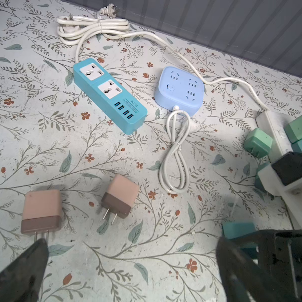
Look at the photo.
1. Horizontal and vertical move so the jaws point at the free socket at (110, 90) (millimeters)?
left 34, then up 42
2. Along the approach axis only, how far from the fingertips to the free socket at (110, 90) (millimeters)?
260
